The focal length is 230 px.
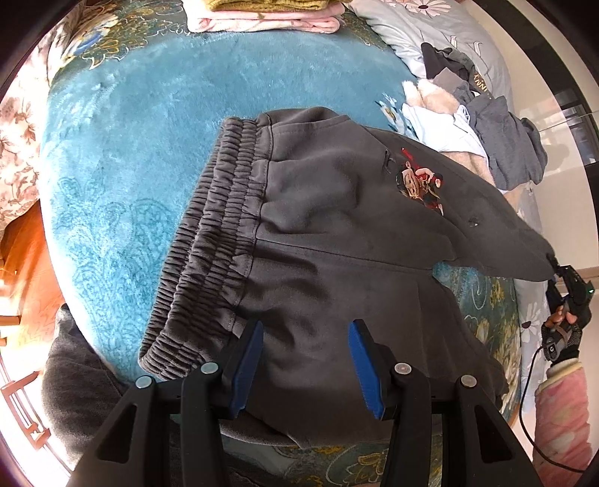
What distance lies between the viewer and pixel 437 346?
0.779 feet

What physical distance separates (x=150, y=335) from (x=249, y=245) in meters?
0.096

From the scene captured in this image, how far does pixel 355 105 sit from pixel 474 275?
0.355 meters

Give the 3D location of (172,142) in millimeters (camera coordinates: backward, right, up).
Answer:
(-165, -121, 111)

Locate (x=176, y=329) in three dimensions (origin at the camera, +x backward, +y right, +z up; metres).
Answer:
(-0.121, -0.078, -0.041)

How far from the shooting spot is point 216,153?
6.44 inches

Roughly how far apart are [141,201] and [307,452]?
0.944 ft

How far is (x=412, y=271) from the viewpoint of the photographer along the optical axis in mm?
224

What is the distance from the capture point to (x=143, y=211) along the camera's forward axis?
0.501 feet

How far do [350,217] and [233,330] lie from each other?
13.2cm

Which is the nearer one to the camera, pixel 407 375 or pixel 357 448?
pixel 407 375

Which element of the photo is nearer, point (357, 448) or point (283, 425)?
point (283, 425)

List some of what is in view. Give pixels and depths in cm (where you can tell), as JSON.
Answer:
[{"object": "teal blanket", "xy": [142, 149], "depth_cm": 15.3}, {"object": "daisy-print quilt", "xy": [442, 33]}]

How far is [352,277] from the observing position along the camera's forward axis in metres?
0.197

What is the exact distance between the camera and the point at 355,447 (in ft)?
0.653

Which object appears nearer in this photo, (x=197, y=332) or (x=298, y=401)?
(x=197, y=332)

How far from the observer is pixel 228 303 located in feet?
0.482

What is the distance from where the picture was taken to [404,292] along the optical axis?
0.215m
